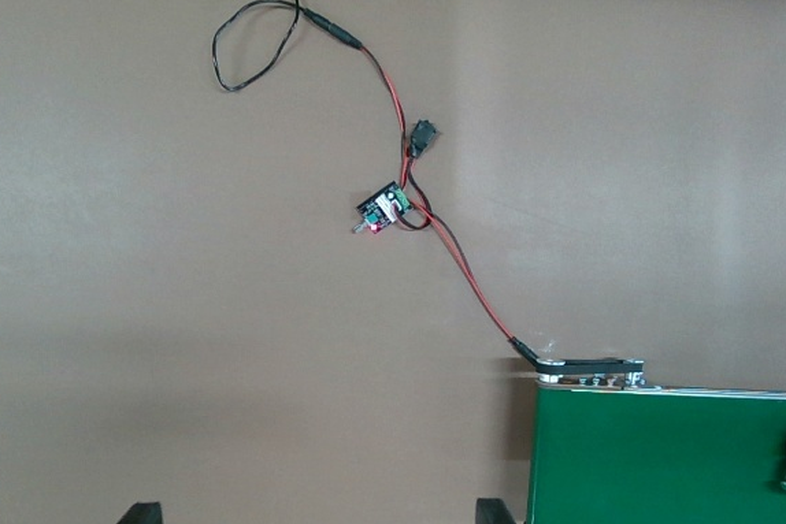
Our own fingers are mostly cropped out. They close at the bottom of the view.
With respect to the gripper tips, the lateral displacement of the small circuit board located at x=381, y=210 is 4 cm right.
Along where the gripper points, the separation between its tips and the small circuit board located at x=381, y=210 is 41 cm.
